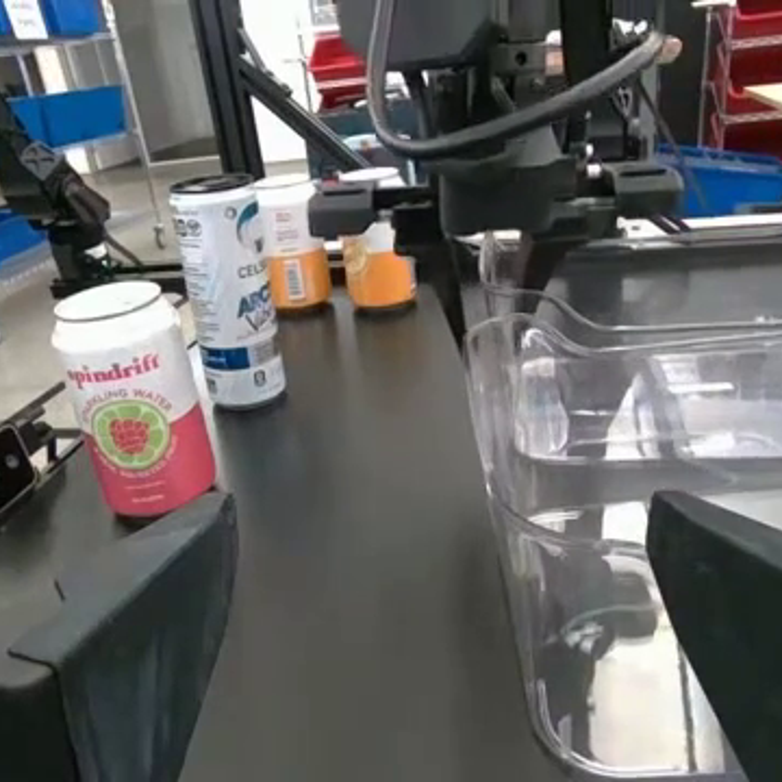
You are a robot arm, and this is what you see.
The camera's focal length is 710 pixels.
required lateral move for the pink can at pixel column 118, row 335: Left.
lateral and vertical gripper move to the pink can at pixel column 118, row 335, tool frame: 13.9 cm to the left and 3.8 cm down.
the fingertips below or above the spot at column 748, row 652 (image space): Above.
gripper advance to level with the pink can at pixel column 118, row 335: 24.1 cm.
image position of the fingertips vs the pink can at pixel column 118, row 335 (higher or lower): Lower.
